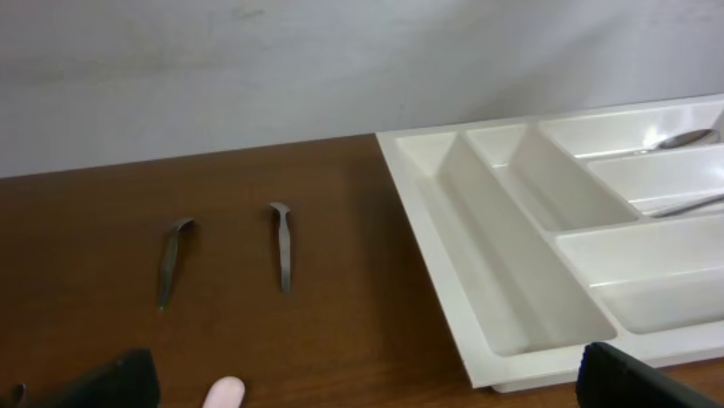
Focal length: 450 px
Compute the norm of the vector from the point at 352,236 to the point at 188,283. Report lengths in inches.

6 in.

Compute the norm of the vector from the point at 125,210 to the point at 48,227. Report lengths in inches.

3 in.

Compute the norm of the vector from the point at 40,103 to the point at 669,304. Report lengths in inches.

27 in.

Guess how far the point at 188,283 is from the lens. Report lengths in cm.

38 cm.

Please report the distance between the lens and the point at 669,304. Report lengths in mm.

321 mm.

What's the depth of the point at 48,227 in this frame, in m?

0.47 m.

